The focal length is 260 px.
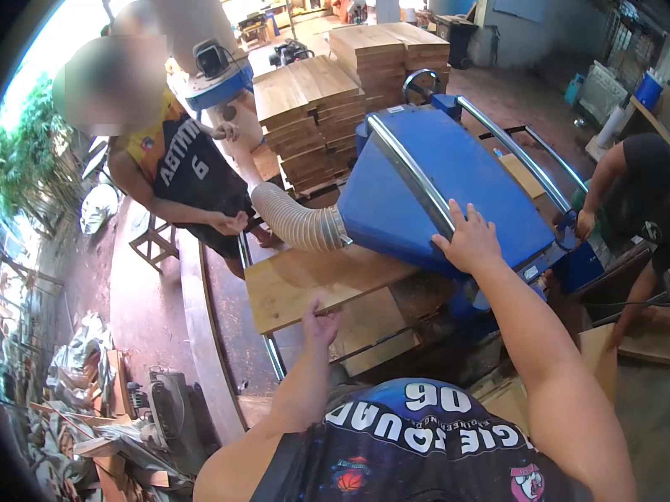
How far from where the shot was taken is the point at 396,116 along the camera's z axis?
794 mm

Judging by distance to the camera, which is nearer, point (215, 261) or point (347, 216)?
point (347, 216)

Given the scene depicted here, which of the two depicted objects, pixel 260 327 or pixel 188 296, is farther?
pixel 188 296

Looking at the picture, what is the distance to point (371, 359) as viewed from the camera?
1.10 meters

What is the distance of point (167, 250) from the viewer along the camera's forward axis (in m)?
1.79

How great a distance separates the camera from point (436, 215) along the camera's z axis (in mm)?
543

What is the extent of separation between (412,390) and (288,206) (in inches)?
21.85

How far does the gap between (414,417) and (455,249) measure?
0.31m

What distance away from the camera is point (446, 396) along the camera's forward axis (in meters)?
0.32

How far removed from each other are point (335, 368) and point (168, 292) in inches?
55.15

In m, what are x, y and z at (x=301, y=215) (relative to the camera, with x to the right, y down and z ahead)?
(-0.083, -0.089, 0.635)

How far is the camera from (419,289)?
0.68 m

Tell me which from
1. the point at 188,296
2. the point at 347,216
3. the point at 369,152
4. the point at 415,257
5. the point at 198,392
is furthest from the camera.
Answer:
the point at 188,296

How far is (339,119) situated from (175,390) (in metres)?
1.64

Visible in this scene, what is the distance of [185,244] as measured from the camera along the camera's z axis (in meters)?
1.73

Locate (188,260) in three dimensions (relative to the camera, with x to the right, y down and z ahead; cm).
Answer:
(-107.2, 6.0, 165.8)

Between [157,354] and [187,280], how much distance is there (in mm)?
662

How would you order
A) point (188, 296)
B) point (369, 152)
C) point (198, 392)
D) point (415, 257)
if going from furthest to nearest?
point (188, 296) → point (198, 392) → point (369, 152) → point (415, 257)

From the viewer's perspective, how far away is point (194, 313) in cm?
150.6

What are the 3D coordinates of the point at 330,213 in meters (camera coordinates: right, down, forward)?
(-0.012, -0.087, 0.598)

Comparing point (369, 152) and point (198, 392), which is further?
point (198, 392)

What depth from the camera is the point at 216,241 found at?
1077 mm

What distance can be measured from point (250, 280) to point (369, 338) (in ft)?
2.31
